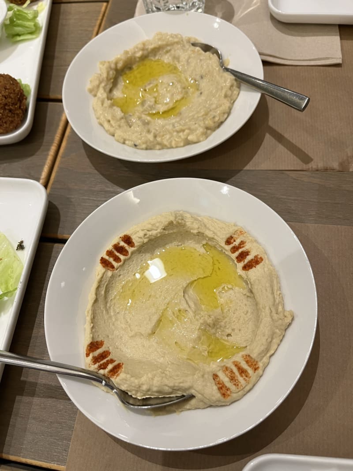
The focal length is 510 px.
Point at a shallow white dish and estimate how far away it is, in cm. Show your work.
Position in the image: (82, 281)
Endpoints: (172, 449), (187, 178)
Apparent span = √((187 - 172)² + (449 - 178)²) = 271 px
Real span ≈ 21.6 cm
Distance from the camera = focal length × real span / apparent span = 510 × 21.6 / 271 = 40.6 cm
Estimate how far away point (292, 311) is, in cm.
39.1
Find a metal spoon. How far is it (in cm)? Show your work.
Position in the image: (260, 84)
Endpoints: (191, 43), (306, 107)
Apparent span = √((306 - 191)² + (107 - 43)²) = 132 px
Real span ≈ 11.8 cm
Distance from the camera = focal length × real span / apparent span = 510 × 11.8 / 132 = 45.6 cm
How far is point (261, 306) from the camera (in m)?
0.398
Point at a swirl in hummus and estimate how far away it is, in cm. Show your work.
Position in the image: (185, 310)
Endpoints: (86, 316), (291, 311)
Apparent span = √((291 - 86)² + (316 - 311)²) = 205 px
Real span ≈ 16.6 cm
Distance from the camera = focal length × real span / apparent span = 510 × 16.6 / 205 = 41.3 cm
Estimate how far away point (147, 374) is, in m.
0.386
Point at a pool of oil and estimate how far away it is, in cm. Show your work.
Position in the image: (200, 285)
Endpoints: (168, 247), (208, 363)
Apparent span = √((208 - 168)² + (363 - 247)²) = 123 px
Real span ≈ 10.3 cm
Distance from the camera = focal length × real span / apparent span = 510 × 10.3 / 123 = 42.7 cm
